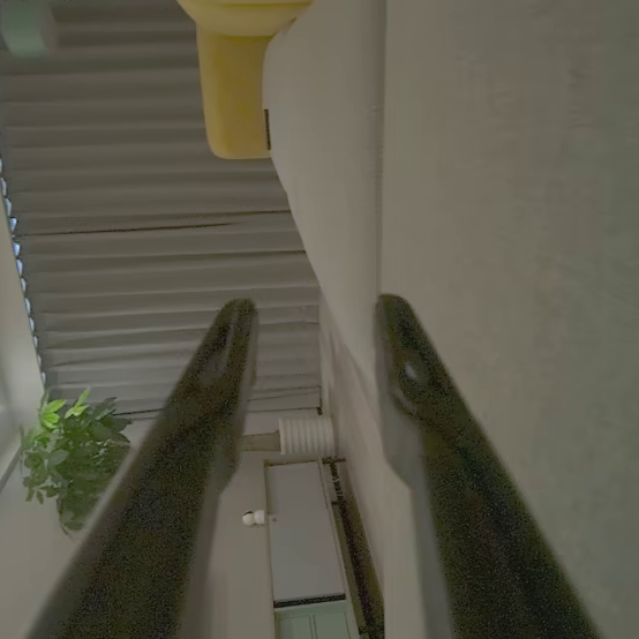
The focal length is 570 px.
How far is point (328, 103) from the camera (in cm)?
77.1
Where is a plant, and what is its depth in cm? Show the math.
Position in the image: (73, 444)
Opposite edges: (38, 502), (99, 404)
Apparent size = √((99 − 38)² + (502 − 404)²) = 115 px
Actual size ≈ 71.5 cm
Distance from the camera = focal length × actual size ÷ apparent size = 570 × 71.5 ÷ 115 = 354.4 cm
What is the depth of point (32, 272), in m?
3.989
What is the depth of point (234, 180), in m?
3.948
